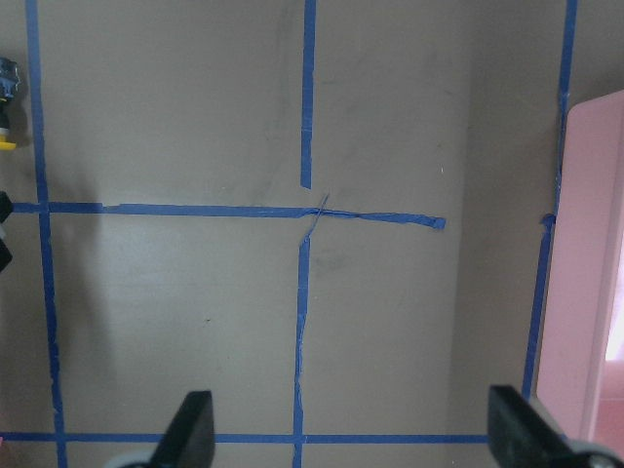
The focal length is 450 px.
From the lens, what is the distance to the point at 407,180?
43.0 centimetres

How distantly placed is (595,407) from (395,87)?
32.0 centimetres

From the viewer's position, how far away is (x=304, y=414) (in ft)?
1.540

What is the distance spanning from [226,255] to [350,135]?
0.164 meters

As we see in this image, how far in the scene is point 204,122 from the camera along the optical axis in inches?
16.28

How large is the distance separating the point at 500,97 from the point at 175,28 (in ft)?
0.983

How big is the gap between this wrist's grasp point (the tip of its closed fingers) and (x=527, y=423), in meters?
0.061

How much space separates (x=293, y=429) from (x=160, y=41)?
0.397m

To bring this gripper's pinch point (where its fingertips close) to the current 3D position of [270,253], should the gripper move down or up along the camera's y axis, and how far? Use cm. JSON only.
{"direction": "up", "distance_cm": 3.9}

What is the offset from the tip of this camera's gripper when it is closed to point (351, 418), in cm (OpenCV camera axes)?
(2.7, 13.5, 31.2)

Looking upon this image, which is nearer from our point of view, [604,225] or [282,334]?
[604,225]

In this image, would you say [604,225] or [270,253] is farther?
[270,253]

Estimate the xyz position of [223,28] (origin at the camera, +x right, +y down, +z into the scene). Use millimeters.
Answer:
(-80, -181, 400)

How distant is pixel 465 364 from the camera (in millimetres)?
466

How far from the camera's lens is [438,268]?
447 mm

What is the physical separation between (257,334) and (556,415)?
0.295 meters

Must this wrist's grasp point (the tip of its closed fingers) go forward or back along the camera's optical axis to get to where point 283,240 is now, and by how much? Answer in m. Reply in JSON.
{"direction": "forward", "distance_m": 0.276}

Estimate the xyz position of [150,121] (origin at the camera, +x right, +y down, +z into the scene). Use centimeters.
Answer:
(-14.8, -10.2, 41.1)

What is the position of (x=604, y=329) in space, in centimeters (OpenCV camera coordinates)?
(23.1, 7.6, 36.0)

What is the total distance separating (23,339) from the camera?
0.445 meters

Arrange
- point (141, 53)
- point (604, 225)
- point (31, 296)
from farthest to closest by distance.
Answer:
point (31, 296) → point (141, 53) → point (604, 225)

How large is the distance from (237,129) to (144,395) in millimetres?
283

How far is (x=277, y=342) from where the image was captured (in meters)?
0.455

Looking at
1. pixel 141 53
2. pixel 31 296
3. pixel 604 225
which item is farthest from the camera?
pixel 31 296

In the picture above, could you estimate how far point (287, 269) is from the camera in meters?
0.441

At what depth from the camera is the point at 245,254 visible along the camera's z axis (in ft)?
1.435
